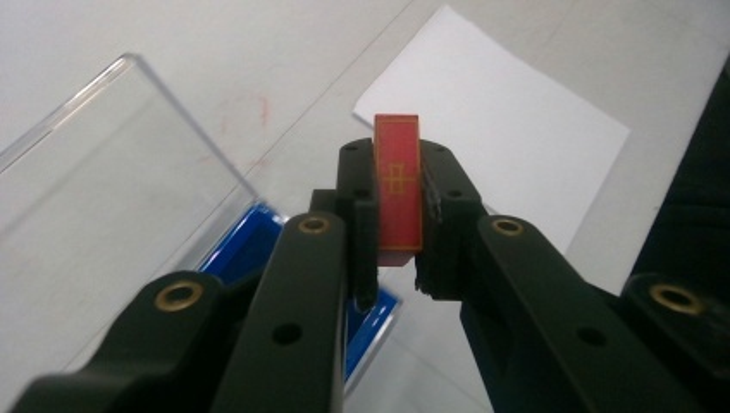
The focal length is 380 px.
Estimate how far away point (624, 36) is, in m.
0.26
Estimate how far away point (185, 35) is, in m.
0.23
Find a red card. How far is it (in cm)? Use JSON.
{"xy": [396, 126], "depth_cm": 10.4}
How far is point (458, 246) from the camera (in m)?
0.09
